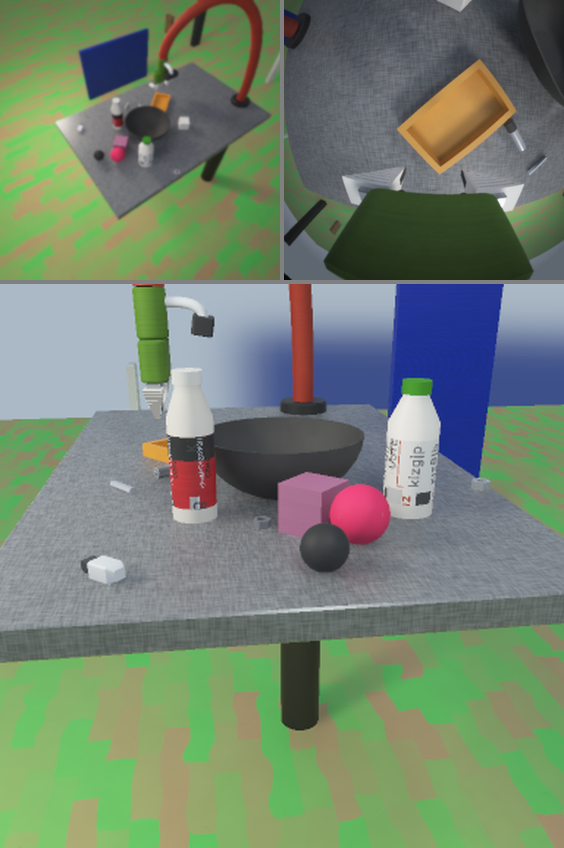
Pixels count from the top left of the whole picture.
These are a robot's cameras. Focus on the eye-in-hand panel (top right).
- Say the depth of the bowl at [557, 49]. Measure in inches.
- 3.9 inches from the camera.
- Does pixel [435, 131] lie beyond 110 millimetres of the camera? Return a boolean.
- True
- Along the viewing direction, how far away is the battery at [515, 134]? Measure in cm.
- Somewhere near 14.2 centimetres.
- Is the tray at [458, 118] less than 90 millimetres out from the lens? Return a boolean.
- False
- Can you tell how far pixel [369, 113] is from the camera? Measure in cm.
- That's 16.7 centimetres.
